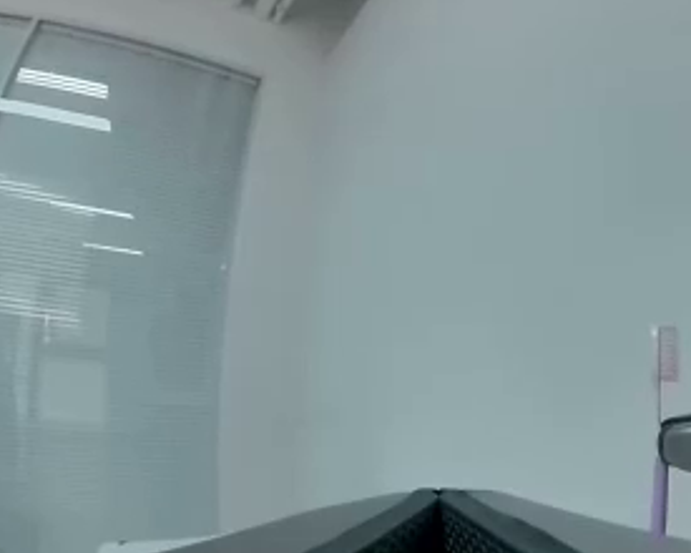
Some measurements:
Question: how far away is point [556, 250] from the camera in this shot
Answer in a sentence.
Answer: From the lens, point [556, 250] is about 0.53 meters away.

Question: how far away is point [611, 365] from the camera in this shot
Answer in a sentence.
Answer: From the lens, point [611, 365] is about 0.41 meters away.

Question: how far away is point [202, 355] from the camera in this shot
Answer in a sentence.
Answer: From the lens, point [202, 355] is about 1.54 meters away.

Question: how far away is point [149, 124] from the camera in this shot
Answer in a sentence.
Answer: From the lens, point [149, 124] is about 1.56 meters away.

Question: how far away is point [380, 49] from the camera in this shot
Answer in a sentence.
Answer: From the lens, point [380, 49] is about 1.31 meters away.

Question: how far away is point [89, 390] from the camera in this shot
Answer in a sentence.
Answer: From the lens, point [89, 390] is about 1.34 meters away.

